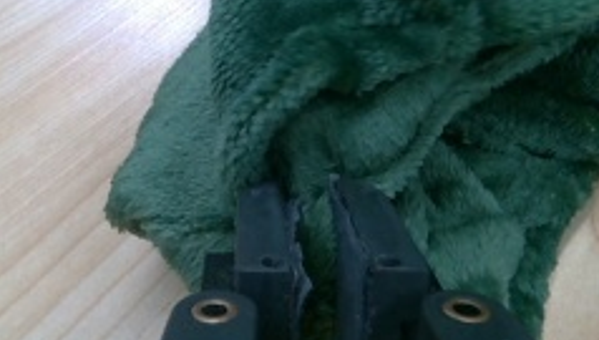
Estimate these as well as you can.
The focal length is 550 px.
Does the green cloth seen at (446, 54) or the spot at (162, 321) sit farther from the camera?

The spot at (162, 321).

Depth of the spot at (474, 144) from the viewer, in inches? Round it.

6 in.

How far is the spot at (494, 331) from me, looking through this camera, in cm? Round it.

7 cm.

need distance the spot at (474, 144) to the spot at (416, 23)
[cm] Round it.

7 cm.

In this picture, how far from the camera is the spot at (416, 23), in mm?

97 mm.

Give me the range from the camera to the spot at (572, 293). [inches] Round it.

6 in.

